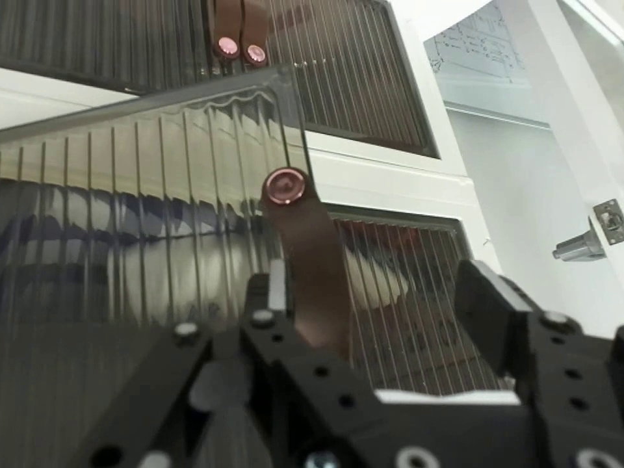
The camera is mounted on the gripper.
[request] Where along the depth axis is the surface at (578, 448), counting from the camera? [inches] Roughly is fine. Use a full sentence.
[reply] The surface at (578, 448) lies at roughly 3 inches from the camera.
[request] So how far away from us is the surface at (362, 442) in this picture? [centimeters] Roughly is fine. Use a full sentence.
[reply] The surface at (362, 442) appears at a camera distance of 8 centimeters.
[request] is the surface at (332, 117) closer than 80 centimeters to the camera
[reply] Yes
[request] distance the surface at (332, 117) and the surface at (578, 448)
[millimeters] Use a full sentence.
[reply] distance from the surface at (332, 117) to the surface at (578, 448) is roughly 351 millimeters
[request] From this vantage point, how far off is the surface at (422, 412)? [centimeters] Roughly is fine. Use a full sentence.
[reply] The surface at (422, 412) lies at roughly 9 centimeters from the camera.
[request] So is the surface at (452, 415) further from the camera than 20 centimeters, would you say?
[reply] No
